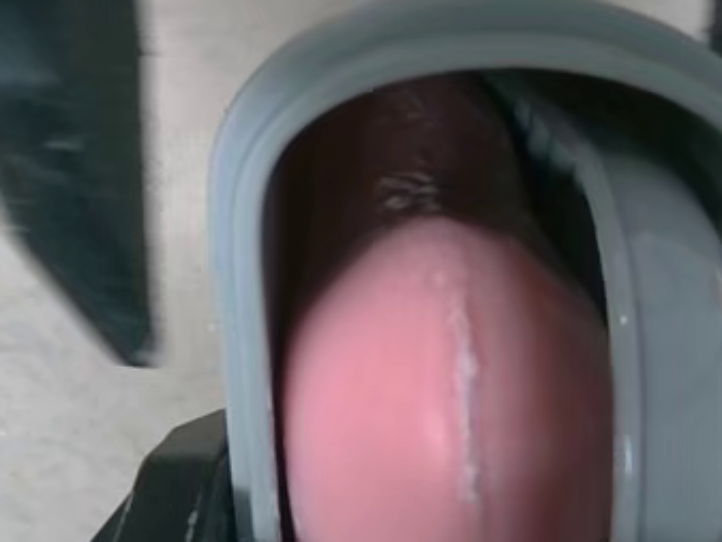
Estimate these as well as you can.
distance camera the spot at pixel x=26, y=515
0.137 meters
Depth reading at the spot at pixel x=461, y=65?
0.059 meters
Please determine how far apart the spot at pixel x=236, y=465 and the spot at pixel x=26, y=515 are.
0.088 meters
